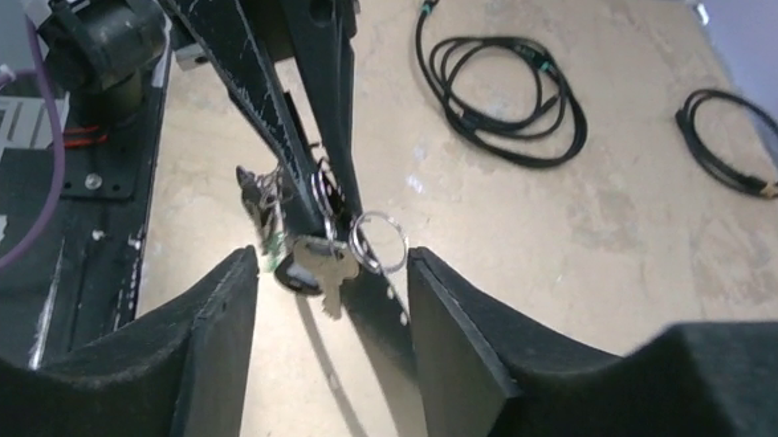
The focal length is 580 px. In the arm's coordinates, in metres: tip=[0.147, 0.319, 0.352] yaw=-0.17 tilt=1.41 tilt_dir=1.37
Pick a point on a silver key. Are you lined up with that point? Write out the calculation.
Silver key: at (324, 258)
Where the gripper would land, going straight down: (254, 423)
Error right in the picture ~ 0.006 m
Error up in the picture ~ 0.017 m
Picture right, in the arm's axes = (cos(yaw), sin(yaw)) = (cos(-0.17), sin(-0.17)) = (0.986, -0.169)
Picture up, in the arm's axes = (-sin(yaw), cos(yaw)) = (0.169, 0.986)
Move = error right * picture right + error up * picture up = 0.006 * (0.986, -0.169) + 0.017 * (0.169, 0.986) = (0.009, 0.016) m
Goal = tip + move = (0.147, 0.319) + (0.009, 0.016) = (0.156, 0.335) m
Length of the move = sqrt(0.009**2 + 0.016**2) = 0.018 m
Lined up (within 0.02 m)? 0.018 < 0.02, so yes
